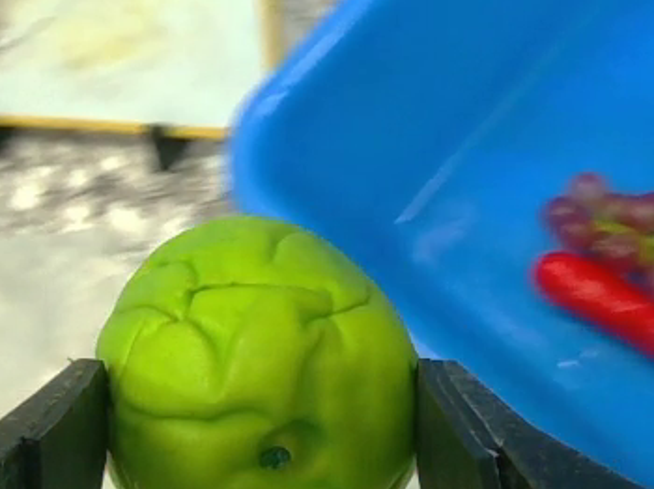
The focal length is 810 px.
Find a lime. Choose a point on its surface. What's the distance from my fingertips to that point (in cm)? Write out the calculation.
Where the fingertips would meet: pixel (267, 374), depth ~ 14.9 cm
Lime: pixel (251, 348), depth ~ 12.9 cm
Ahead = object depth - fingertip depth = 12.9 - 14.9 = -2.0 cm
Right of the fingertips ~ -0.2 cm
Down from the fingertips ~ -0.7 cm
Total distance = sqrt(ahead**2 + right**2 + down**2) = sqrt((-2.0)**2 + (-0.2)**2 + (-0.7)**2) = 2.1 cm
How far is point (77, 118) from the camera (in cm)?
51.2
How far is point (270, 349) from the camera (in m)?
0.129
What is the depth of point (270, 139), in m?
0.344
